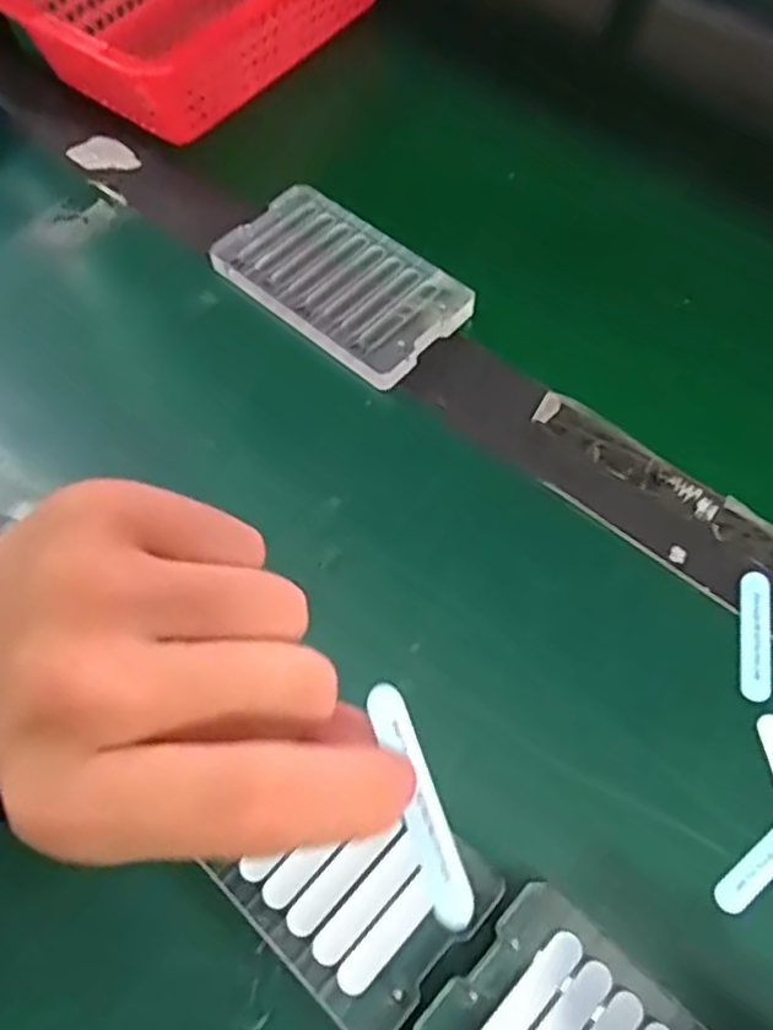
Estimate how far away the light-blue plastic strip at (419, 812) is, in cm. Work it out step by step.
Opposite edges: (380, 684), (461, 930)
Physical span ≈ 5.7 cm
Span in the image = √((461 − 380)² + (930 − 684)²) = 259 px
Focal length ≈ 770 px
Distance = focal length × physical span ÷ span in the image = 770 × 5.7 ÷ 259 = 16.9 cm
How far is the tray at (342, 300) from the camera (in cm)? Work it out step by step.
Opposite edges: (226, 233), (413, 368)
Physical span ≈ 11.5 cm
Span in the image = √((413 − 226)² + (368 − 233)²) = 231 px
Distance = focal length × physical span ÷ span in the image = 770 × 11.5 ÷ 231 = 38.3 cm
